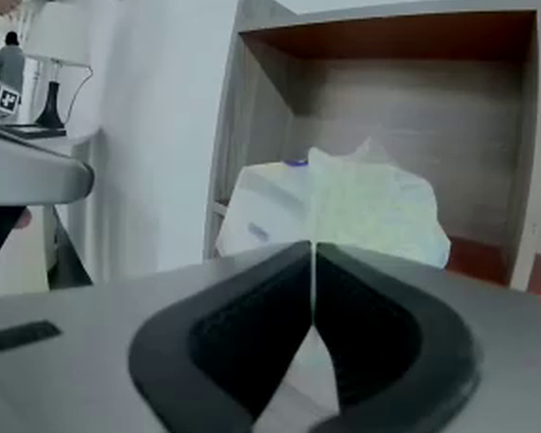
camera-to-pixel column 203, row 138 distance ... 57 centimeters
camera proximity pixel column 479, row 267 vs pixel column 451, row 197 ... Pixel column 479, row 267
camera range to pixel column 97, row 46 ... 111 centimeters
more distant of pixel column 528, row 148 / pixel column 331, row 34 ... Pixel column 331, row 34
